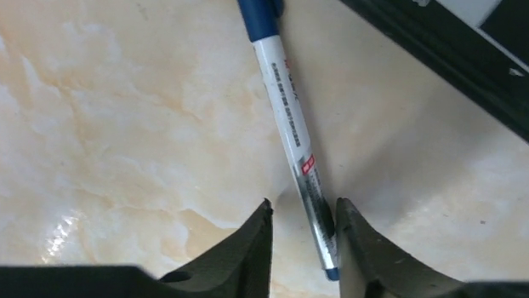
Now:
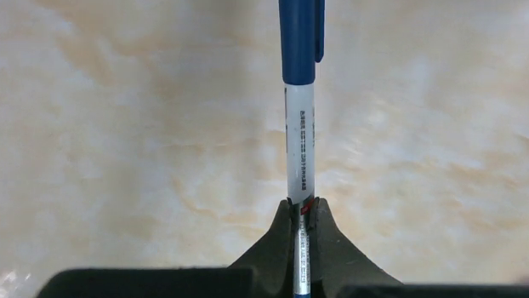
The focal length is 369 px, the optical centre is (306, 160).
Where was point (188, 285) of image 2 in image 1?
on the gripper
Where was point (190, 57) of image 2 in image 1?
[113, 105]
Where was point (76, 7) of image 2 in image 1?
[9, 23]
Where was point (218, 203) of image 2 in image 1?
hidden
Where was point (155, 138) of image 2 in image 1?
[65, 176]
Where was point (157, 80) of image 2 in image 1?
[76, 118]
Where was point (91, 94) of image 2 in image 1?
[11, 112]
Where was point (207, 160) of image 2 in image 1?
[114, 216]
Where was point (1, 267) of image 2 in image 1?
out of view
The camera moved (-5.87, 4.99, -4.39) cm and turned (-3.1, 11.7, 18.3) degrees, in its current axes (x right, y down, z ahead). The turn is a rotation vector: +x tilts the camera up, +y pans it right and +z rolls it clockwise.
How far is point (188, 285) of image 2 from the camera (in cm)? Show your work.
Same point in image 1: it moves with the camera, so can't triangulate
Depth by eye ~ 3.3 cm
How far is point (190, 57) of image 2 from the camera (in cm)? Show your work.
Same point in image 1: (113, 105)
Lens distortion: small
Without the rotation = (113, 105) rotated by (3.1, -11.7, -18.3) degrees = (-9, 162)
Shift in x = -9 - 190 = -199 px
Pixels from centre = -9 - 306 = -315 px
Depth = (focal length * move right - pixels from centre * move ahead) / shift = (369 * (-5.87) - (-315) * (-4.39)) / (-199) = (-2166.03 - 1382.85) / (-199) = -3548.88 / (-199) = 17.8 cm
